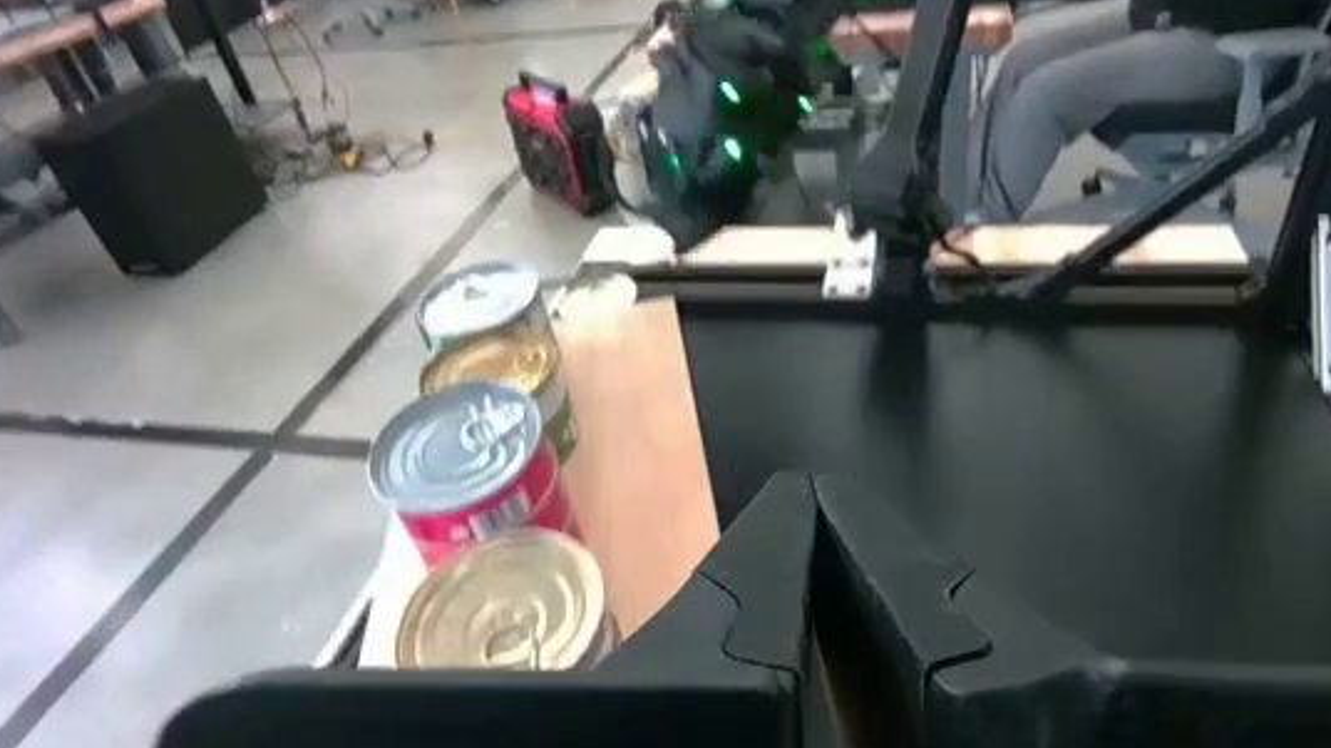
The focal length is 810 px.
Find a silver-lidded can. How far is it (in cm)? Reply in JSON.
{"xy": [480, 301], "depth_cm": 55.9}
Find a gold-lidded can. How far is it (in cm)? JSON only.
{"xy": [507, 612], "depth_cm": 32.2}
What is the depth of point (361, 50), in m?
5.153
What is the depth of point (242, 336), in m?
2.673
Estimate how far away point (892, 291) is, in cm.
84.7
